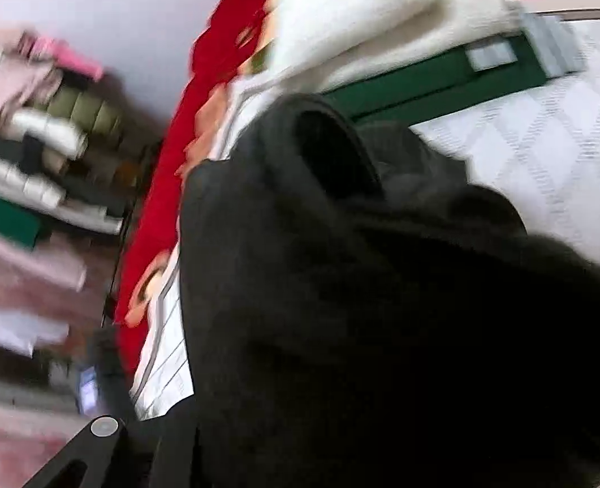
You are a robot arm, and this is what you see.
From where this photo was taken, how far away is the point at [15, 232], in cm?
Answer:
123.2 cm
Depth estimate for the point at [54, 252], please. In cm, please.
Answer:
144.9 cm
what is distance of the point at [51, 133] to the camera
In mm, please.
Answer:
1183 mm
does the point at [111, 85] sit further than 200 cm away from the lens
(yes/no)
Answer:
no
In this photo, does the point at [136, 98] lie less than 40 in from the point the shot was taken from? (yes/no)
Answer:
no
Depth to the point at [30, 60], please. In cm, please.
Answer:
112.0 cm
